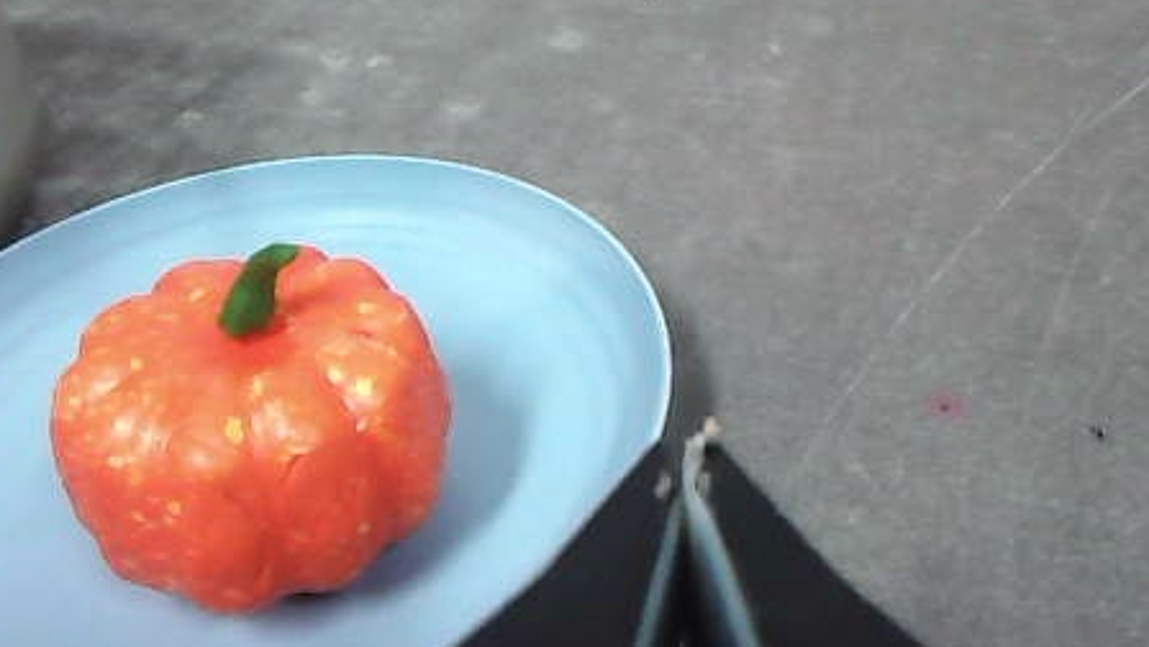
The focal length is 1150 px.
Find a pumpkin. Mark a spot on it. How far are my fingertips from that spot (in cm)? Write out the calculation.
Where the fingertips would meet: pixel (683, 471), depth ≈ 13.4 cm
Pumpkin: pixel (250, 412), depth ≈ 22.5 cm
Ahead = object depth − fingertip depth = 22.5 − 13.4 = 9.1 cm
Right of the fingertips ≈ -8.4 cm
Down from the fingertips ≈ 0.6 cm
Distance = √(ahead² + right² + down²) = √(9.1² + (-8.4)² + 0.6²) = 12.4 cm
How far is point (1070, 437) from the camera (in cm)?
28.8
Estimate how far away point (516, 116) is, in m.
0.424
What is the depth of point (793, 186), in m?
0.381
